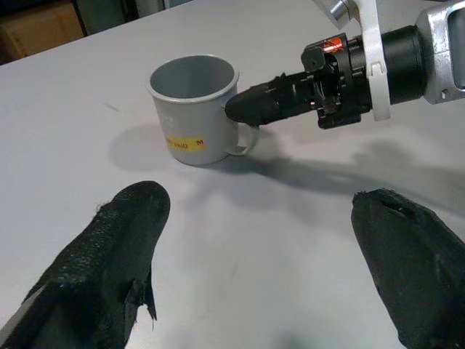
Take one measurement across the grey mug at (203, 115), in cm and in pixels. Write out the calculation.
Physical span ≈ 10.9 cm
Edge pixels: (185, 57), (218, 161)
Apparent span = √((218 − 185)² + (161 − 57)²) = 109 px
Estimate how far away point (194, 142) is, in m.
0.283
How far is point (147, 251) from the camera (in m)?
0.083
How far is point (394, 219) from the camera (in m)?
0.080
